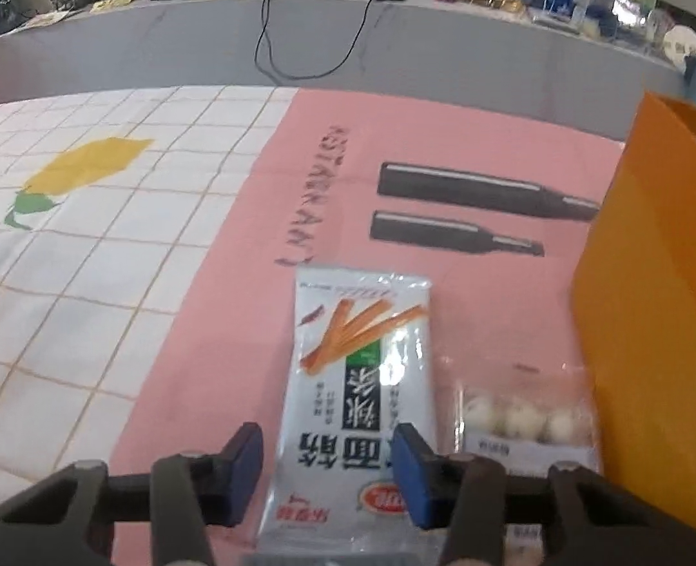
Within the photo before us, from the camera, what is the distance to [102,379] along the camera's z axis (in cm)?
18.2

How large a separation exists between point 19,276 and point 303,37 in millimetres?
1286

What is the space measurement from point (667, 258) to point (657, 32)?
5.166 ft

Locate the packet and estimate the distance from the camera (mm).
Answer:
(359, 396), 174 mm

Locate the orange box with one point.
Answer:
[684,351]

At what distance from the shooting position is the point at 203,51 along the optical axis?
1341mm

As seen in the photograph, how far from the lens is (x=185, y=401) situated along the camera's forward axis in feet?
0.58

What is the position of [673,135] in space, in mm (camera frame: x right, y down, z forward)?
(118, -56, 141)

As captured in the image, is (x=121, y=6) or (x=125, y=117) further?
(x=121, y=6)

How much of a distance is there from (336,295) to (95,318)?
115mm

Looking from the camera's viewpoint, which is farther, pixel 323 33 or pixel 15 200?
pixel 323 33

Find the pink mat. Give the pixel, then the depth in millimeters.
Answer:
(233, 299), 217 millimeters

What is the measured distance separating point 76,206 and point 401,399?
235mm

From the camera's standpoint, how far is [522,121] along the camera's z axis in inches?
14.92

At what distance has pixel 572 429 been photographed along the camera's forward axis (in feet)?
0.53

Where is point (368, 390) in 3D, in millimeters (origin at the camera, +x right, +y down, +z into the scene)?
(8, 39, 175)

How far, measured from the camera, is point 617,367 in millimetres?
169

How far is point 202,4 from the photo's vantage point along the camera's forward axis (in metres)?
1.24

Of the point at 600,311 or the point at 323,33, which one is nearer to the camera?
the point at 600,311

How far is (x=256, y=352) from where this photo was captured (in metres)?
0.20
